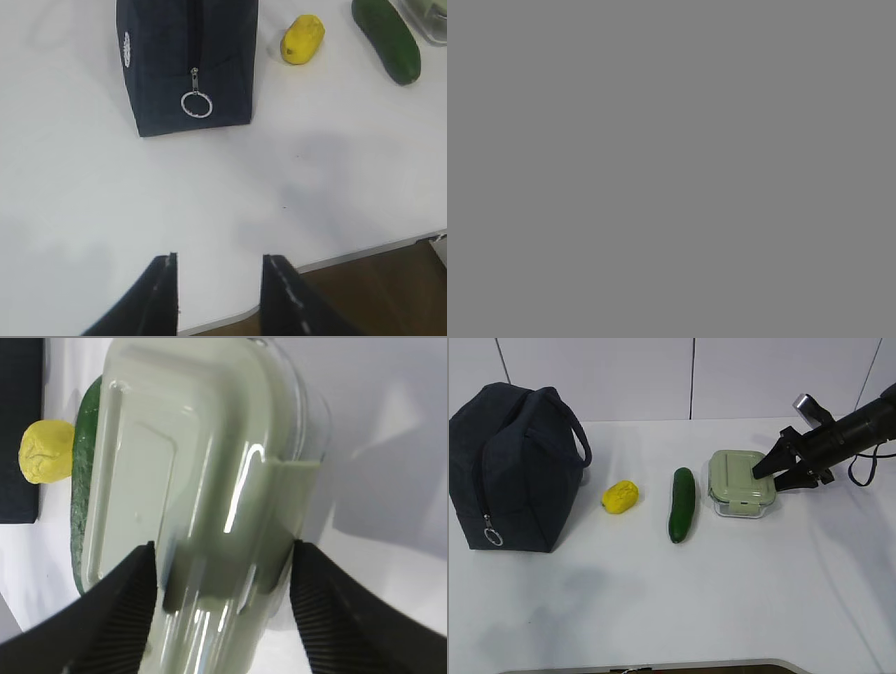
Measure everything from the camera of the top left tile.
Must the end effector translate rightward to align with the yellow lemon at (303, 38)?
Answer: yes
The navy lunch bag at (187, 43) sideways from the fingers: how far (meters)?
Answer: The lateral shift required before the jaws line up with the navy lunch bag at (187, 43) is 0.024 meters to the left.
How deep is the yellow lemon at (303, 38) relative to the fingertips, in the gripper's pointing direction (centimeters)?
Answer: Depth-wise, along the approach, the yellow lemon at (303, 38) lies in front of the fingers by 39.5 centimeters.
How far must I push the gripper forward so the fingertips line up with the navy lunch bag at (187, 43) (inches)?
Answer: The fingertips would draw level with the navy lunch bag at (187, 43) after a forward move of 9.9 inches.
